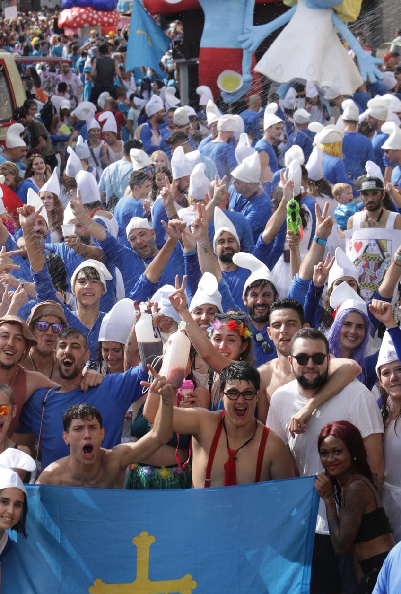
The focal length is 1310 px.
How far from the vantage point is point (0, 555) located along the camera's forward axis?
5.64m

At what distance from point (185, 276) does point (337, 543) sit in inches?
116

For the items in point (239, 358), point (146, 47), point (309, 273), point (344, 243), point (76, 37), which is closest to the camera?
point (239, 358)

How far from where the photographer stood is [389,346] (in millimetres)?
6010

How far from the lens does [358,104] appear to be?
1916 centimetres

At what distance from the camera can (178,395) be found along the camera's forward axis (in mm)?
6478

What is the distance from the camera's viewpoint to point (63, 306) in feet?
26.3

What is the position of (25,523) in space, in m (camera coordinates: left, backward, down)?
(0.76, -5.69, 0.98)

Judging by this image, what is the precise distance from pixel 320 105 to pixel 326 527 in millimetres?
13484

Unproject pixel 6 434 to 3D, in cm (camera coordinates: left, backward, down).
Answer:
(91, -618, 65)

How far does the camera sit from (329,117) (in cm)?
1929

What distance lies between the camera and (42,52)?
121 feet

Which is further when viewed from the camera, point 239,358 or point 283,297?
point 283,297

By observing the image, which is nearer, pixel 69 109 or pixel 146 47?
pixel 69 109

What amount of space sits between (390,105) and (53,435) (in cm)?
975

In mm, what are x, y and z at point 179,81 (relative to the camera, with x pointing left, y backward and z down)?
(388, -24183, -3978)

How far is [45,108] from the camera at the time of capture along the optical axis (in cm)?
2066

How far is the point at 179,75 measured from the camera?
947 inches

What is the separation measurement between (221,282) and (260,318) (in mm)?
579

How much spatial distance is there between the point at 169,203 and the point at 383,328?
182cm

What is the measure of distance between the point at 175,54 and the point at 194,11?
1904mm

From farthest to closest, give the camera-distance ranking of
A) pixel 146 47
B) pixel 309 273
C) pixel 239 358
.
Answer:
pixel 146 47, pixel 309 273, pixel 239 358

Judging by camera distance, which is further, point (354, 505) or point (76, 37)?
point (76, 37)
